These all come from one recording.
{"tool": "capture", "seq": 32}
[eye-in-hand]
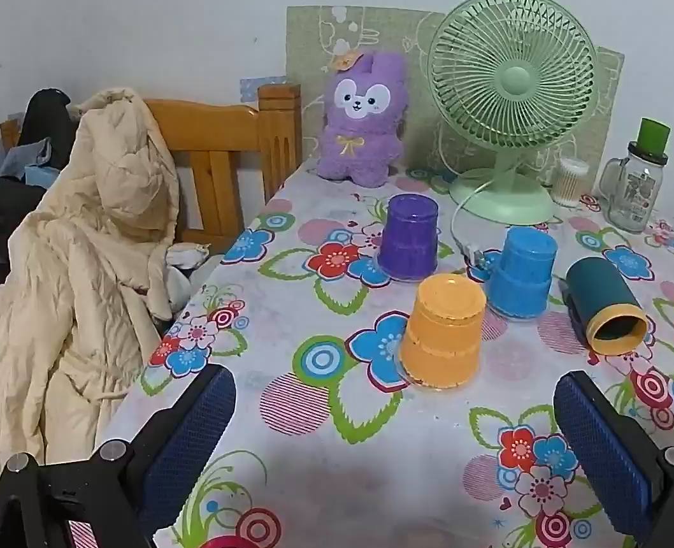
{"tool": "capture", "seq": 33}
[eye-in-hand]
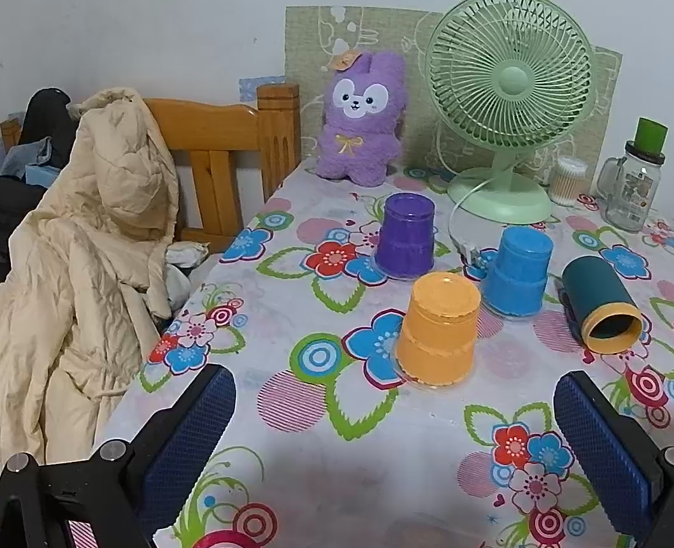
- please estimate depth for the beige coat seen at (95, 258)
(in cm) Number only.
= 46.5
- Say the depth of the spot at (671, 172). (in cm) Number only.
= 55.1
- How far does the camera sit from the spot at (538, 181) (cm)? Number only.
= 64.2
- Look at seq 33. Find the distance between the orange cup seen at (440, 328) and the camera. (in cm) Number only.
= 27.5
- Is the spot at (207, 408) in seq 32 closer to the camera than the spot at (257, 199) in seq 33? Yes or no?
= Yes.
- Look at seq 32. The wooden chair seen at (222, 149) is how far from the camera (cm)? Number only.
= 70.6
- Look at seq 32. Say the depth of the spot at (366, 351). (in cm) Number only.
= 34.6
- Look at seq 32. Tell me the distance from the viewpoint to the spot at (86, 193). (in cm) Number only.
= 59.0
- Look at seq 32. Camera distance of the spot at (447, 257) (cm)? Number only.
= 46.0
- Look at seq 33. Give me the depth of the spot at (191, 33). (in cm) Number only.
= 62.0
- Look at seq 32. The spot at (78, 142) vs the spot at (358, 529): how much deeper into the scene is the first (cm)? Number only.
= 34.9
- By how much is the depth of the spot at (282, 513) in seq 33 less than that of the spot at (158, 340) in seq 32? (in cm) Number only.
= 27.4
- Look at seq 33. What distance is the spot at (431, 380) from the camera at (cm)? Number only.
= 30.1
